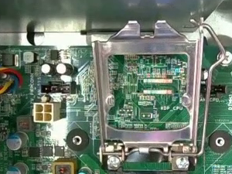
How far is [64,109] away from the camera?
0.163 m

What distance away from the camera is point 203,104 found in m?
0.155

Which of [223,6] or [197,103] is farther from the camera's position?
[223,6]

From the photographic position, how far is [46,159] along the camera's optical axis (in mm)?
163

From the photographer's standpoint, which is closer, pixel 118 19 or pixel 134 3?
pixel 134 3

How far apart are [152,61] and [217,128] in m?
0.048

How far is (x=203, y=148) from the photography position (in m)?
0.156

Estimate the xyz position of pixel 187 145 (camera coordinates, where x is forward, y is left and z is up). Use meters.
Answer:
(0.153, -0.036, -0.030)

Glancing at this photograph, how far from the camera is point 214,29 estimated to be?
165mm

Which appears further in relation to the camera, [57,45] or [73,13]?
[57,45]

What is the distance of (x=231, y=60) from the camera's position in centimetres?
15.4

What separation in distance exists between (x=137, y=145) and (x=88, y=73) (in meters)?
0.045

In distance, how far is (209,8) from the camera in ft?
0.387

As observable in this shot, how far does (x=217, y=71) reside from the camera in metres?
0.156

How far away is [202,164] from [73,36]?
0.318 feet

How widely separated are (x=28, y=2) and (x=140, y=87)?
69 mm

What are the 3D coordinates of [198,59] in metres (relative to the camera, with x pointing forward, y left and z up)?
(0.132, -0.036, 0.012)
